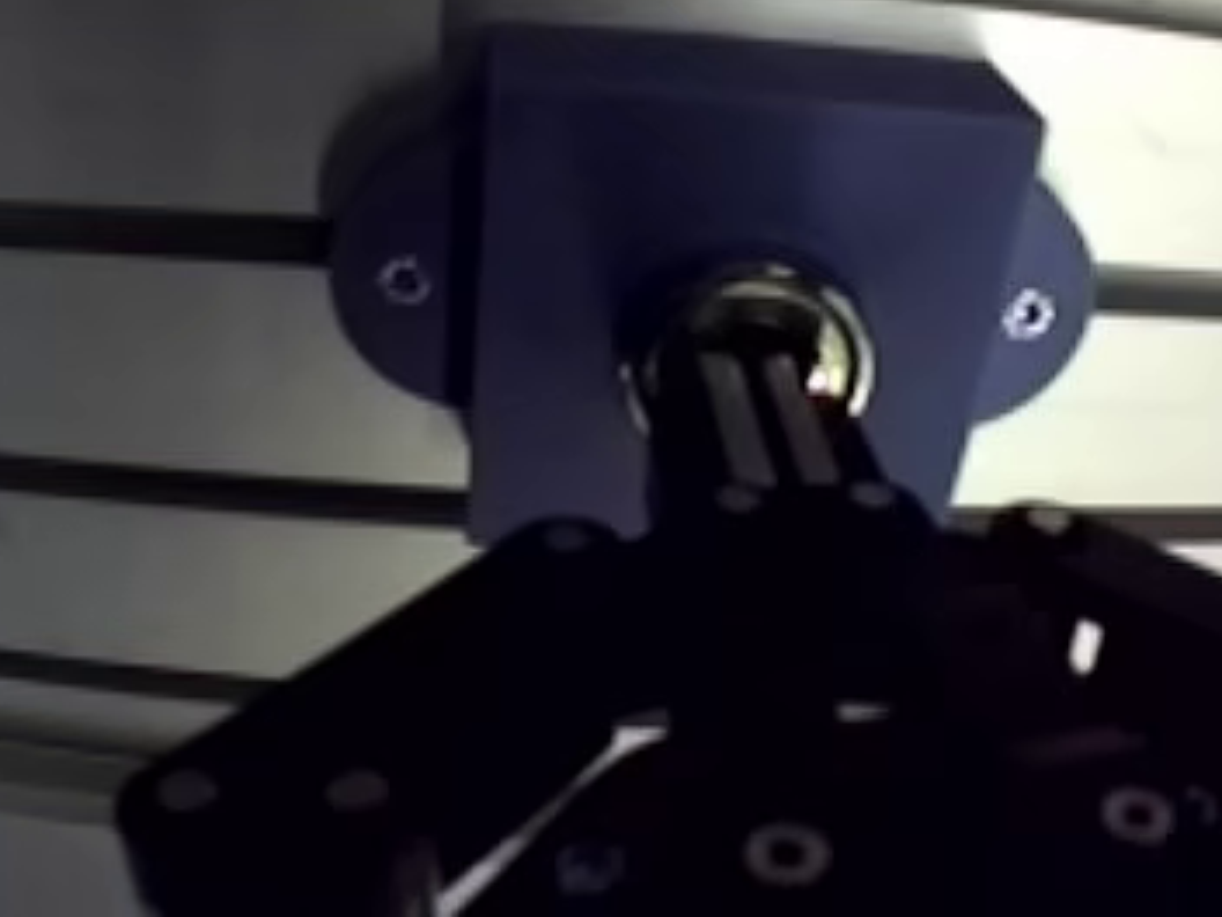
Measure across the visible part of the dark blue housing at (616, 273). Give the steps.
Actual size ~ 11.5 cm
Edges: (333, 294), (1081, 241)
Size in pixels = sqrt((1081 - 333)**2 + (294 - 241)**2) = 750 px
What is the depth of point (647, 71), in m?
0.17
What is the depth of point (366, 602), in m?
0.24
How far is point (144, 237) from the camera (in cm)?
21.0
